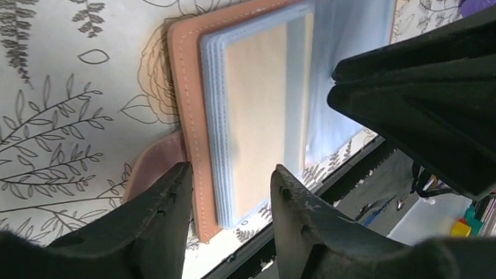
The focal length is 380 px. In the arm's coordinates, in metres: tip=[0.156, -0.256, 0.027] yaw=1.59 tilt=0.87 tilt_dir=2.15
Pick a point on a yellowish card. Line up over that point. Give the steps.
Yellowish card: pixel (258, 111)
Where the gripper would land: (213, 162)
Gap right in the picture ≈ 0.024 m
Gap up in the picture ≈ 0.016 m
Picture right, in the arm's axes = (cos(yaw), sin(yaw)) = (cos(1.59), sin(1.59)) = (-0.019, 1.000)
Picture up, in the arm's axes = (-sin(yaw), cos(yaw)) = (-1.000, -0.019)
Move = gap right × picture right + gap up × picture up = 0.024 × (-0.019, 1.000) + 0.016 × (-1.000, -0.019) = (-0.016, 0.024) m
New position = tip + move = (0.156, -0.256) + (-0.016, 0.024) = (0.140, -0.232) m
Length of the move = √((-0.016)² + 0.024²) = 0.029 m
Already lined up (within 0.02 m)? 0.029 ≥ 0.02, so no
